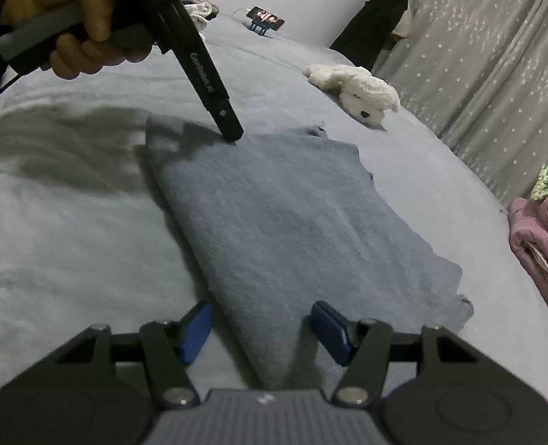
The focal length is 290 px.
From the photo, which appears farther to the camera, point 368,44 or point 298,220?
point 368,44

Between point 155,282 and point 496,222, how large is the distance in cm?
102.7

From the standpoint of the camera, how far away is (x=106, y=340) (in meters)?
0.07

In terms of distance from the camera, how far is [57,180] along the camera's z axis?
169 millimetres

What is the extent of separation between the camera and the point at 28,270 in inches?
4.73

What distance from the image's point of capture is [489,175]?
194.1 cm

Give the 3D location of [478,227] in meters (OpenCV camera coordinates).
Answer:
(0.500, 0.004, 0.593)

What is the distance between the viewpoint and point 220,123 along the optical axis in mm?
240

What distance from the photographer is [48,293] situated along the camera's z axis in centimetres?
12.0

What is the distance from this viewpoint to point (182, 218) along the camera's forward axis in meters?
0.19

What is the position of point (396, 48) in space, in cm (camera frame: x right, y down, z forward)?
(114.6, -163.6, 222.4)

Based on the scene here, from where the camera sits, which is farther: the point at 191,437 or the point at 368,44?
the point at 368,44

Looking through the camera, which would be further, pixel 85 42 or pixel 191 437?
pixel 85 42

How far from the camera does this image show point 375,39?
2.21m

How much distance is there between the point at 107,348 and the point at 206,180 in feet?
0.52

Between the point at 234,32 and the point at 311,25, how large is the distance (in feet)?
5.17

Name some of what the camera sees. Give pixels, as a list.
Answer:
- stand [261,31]

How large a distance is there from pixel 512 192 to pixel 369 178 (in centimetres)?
235.7
